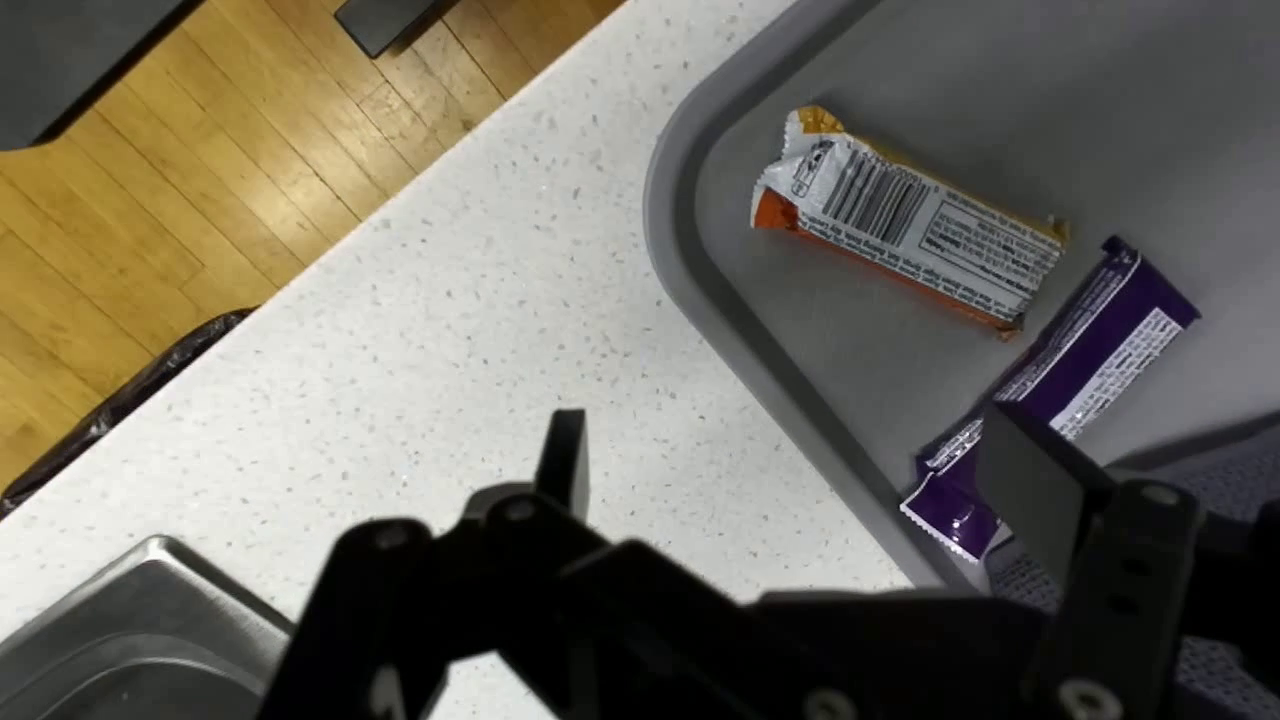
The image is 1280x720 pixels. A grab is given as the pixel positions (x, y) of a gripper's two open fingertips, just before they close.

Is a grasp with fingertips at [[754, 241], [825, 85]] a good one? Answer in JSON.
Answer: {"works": false, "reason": "off_balance"}

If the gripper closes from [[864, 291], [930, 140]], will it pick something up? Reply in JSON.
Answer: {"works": true}

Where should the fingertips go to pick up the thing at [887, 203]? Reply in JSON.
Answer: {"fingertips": [[861, 290], [944, 147]]}

